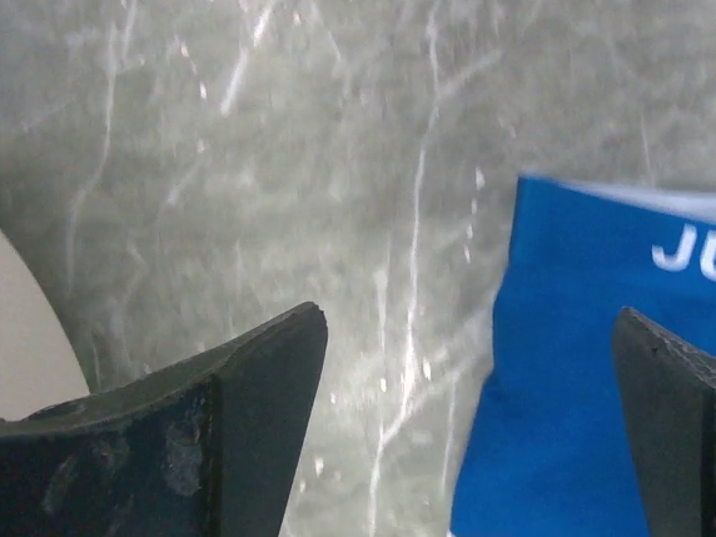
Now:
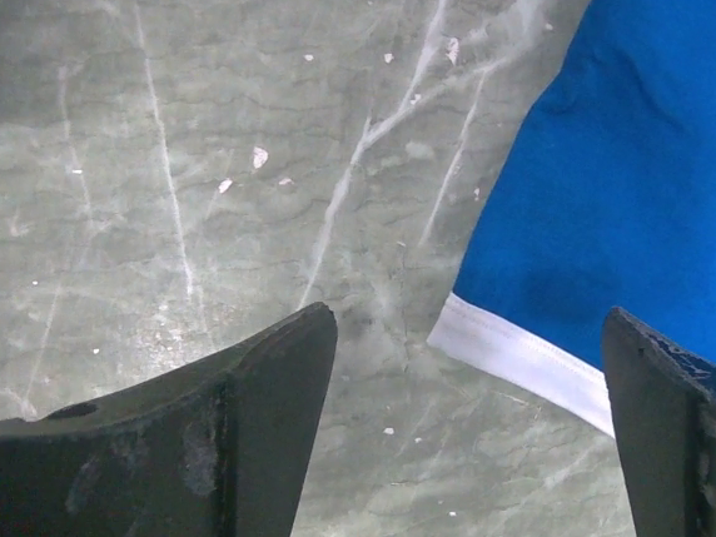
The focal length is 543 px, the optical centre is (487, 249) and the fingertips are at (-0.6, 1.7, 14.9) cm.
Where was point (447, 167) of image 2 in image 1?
[445, 444]
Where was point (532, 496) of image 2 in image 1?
out of view
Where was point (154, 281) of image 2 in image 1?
out of view
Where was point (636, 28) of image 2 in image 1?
[539, 332]
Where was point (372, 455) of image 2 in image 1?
out of view
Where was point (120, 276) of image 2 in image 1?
out of view
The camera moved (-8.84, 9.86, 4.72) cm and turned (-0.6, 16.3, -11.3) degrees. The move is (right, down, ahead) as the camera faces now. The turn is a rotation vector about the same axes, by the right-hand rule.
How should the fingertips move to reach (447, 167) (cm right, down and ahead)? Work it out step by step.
Match in image 1: (445, 444)
Lens distortion: small
With the camera's turn undone = (445, 444) rotated by (0.6, -16.3, 11.3) degrees = (242, 423)
Disparity in y = 423 − 167 = 256 px
Pixels from centre = 423 − 249 = 174 px
Depth = (focal length × move down − pixels from centre × move ahead) ÷ disparity = (543 × 9.86 − 174 × 4.72) ÷ 256 = (5353.98 − 821.28) ÷ 256 = 4532.7 ÷ 256 = 17.7 cm
Right of the camera = (x − centre x) × depth ÷ focal length = (447 − 487) × 17.7 ÷ 543 = -1.3 cm
Down from the camera = (y − centre y) × depth ÷ focal length = (167 − 249) × 17.7 ÷ 543 = -2.7 cm
From the fingertips = (right, down, depth) − fingertips = (-1.3, -2.7, 17.7) − (-0.6, 1.7, 14.9) = (-0.7, -4.4, 2.8) cm
Would closing now pinch that exact spot? no
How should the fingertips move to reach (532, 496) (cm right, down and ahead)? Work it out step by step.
Match in image 1: out of view, so can't triangulate
Depth ≈ 21.3 cm
Right of the camera = (x − centre x) × depth ÷ focal length = (532 − 487) × 21.3 ÷ 543 = 1.8 cm
Down from the camera = (y − centre y) × depth ÷ focal length = (496 − 249) × 21.3 ÷ 543 = 9.7 cm
From the fingertips = (right, down, depth) − fingertips = (1.8, 9.7, 21.3) − (-0.6, 1.7, 14.9) = (2.4, 8.0, 6.4) cm
Would closing now pinch that exact spot? no
